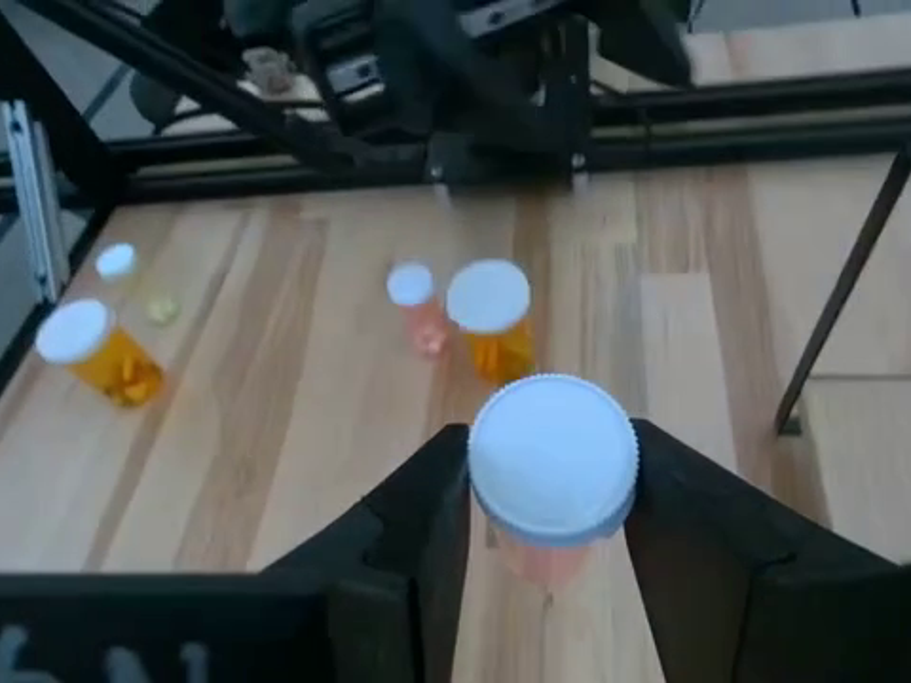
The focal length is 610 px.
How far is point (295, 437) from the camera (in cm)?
37.7
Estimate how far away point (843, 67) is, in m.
0.478
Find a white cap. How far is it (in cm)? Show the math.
Location: (551, 456)
Opposite edges: (467, 460), (638, 460)
Size in the image = 638 - 467 = 171 px
Physical size ≈ 2.5 cm
Depth = focal length * physical size / size in the image = 610 * 2.5 / 171 = 8.9 cm
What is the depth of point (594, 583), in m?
0.299
